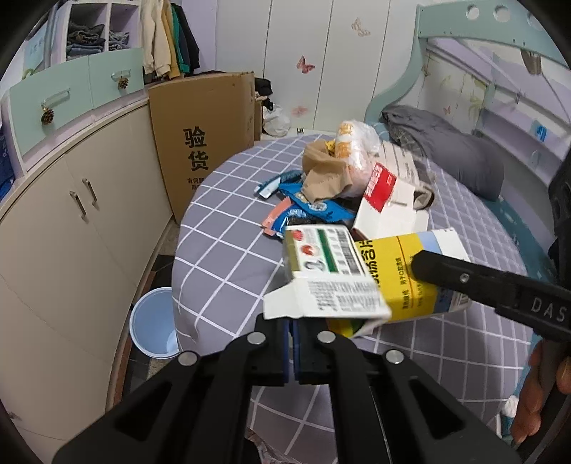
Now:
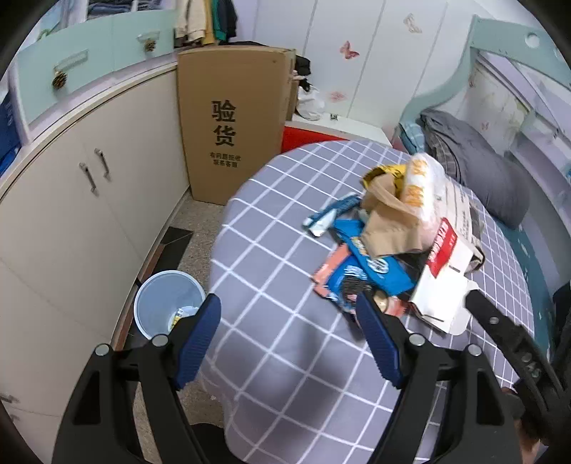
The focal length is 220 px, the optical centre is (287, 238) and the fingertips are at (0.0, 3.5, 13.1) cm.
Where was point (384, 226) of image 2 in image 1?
[320, 178]
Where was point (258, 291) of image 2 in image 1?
[216, 239]
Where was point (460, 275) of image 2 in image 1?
[407, 208]
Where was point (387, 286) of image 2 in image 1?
[326, 217]
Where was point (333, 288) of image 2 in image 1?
[279, 228]
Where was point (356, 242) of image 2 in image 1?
[298, 196]
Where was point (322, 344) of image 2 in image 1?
[273, 272]
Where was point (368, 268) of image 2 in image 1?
[308, 209]
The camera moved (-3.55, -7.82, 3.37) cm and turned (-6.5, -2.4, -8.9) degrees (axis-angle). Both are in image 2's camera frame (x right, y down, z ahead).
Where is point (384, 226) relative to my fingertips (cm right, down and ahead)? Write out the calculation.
Same point in image 1: (320, 178)
Lens distortion: small
With the camera's turn undone = (320, 178) rotated by (6.5, 2.4, 8.9) degrees = (342, 157)
Parallax in y = 157 - 226 = -69 px
Pixels from centre = 157 - 238 = -81 px
Depth = (focal length * move down - pixels from centre * move ahead) / parallax = (220 * (-7.82) - (-81) * 3.37) / (-69) = (-1720.4 - (-272.97)) / (-69) = -1447.43 / (-69) = 21.0 cm
Right of the camera: about 10.0 cm
Down from the camera: about -1.2 cm
From the fingertips = (right, down, depth) - fingertips = (10.0, -1.2, 21.0) - (0.0, 3.5, 13.1) = (10.0, -4.7, 7.9) cm
Between the fingers? no
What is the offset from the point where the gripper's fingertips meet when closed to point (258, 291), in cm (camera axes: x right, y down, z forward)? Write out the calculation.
Same point in image 1: (216, 239)
Lens distortion: small
With the camera's turn undone = (216, 239) rotated by (6.5, 2.4, 8.9) degrees = (228, 204)
Parallax in y = 204 - 291 = -87 px
Pixels from centre = 204 - 238 = -34 px
Depth = (focal length * move down - pixels from centre * move ahead) / parallax = (220 * (-7.82) - (-34) * 3.37) / (-87) = (-1720.4 - (-114.58)) / (-87) = -1605.82 / (-87) = 18.5 cm
Right of the camera: about -2.4 cm
Down from the camera: about 4.6 cm
From the fingertips = (right, down, depth) - fingertips = (-2.4, 4.6, 18.5) - (0.0, 3.5, 13.1) = (-2.4, 1.1, 5.4) cm
Between the fingers? no
